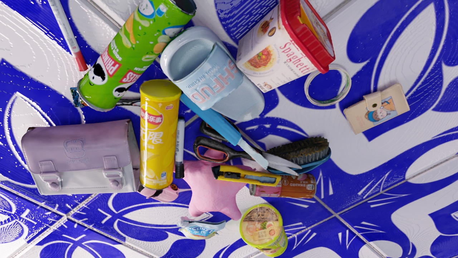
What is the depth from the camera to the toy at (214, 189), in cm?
71.9
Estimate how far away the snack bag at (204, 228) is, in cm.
80.1
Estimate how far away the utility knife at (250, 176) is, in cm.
68.0
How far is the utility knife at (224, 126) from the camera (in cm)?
63.1
